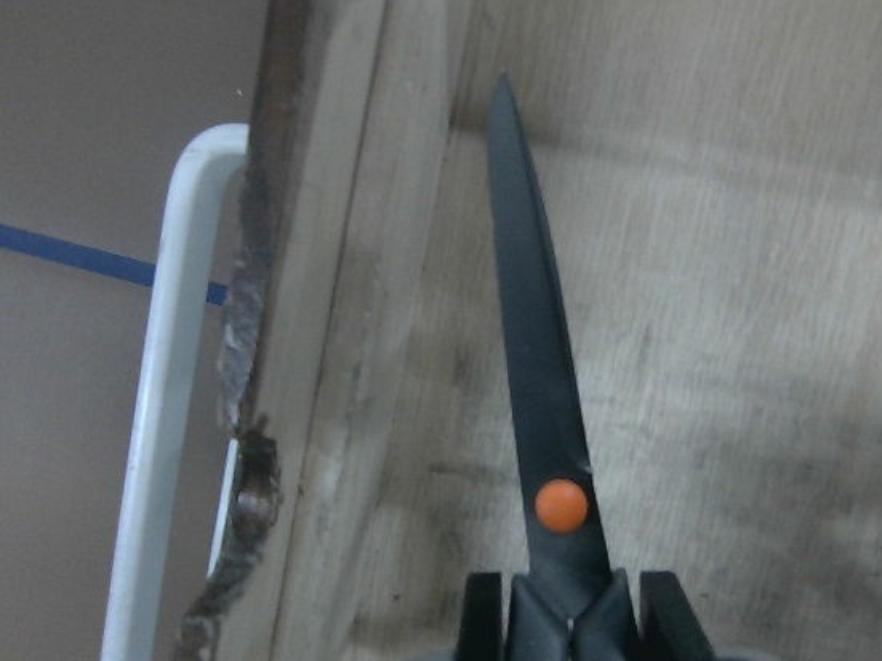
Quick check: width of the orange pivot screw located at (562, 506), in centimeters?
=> Maybe 1.0 centimeters.
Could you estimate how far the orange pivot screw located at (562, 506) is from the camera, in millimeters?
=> That's 143 millimeters.
